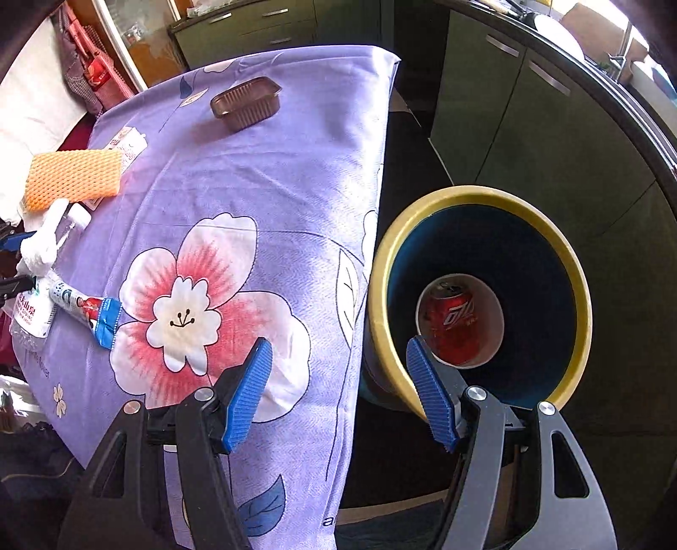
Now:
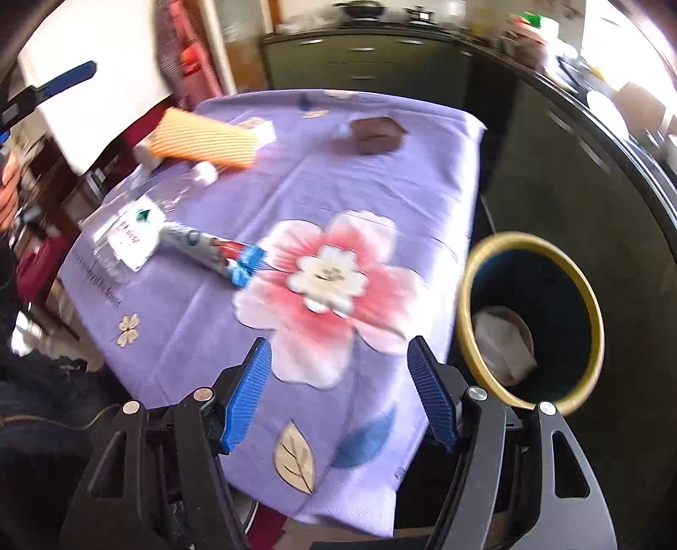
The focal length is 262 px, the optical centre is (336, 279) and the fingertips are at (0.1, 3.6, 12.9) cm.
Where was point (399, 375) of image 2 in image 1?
[274, 447]
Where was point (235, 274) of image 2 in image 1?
[99, 336]
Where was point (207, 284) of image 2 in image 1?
[92, 348]
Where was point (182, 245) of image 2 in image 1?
[65, 307]
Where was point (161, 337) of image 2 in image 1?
[78, 408]
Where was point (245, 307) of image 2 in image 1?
[120, 371]
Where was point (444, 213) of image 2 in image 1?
[328, 187]
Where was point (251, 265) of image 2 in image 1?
[110, 322]
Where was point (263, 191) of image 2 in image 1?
[129, 217]
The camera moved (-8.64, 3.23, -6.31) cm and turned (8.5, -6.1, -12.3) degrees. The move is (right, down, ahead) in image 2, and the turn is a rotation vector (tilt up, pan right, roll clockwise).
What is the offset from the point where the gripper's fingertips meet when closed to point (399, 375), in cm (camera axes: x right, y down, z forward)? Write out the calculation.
Match in image 1: (274, 447)
Lens distortion: too large to triangulate
Depth by eye: about 17.4 cm
Right of the camera: about 4.5 cm
Down from the camera: about 6.9 cm
Offset = (right, down, depth) - fingertips = (4.5, 6.9, 17.4) - (0.1, 3.6, 12.9) = (4.4, 3.3, 4.5) cm
Is that point where the fingertips would close? no
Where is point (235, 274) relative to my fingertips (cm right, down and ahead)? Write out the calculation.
Match in image 1: (99, 336)
Lens distortion: too large to triangulate
Depth by eye: about 21.3 cm
Right of the camera: about -8.7 cm
Down from the camera: about -0.4 cm
Offset = (right, down, depth) - fingertips = (-8.7, -0.4, 21.3) - (0.1, 3.6, 12.9) = (-8.8, -4.0, 8.4) cm
Is that point where the fingertips would close? no
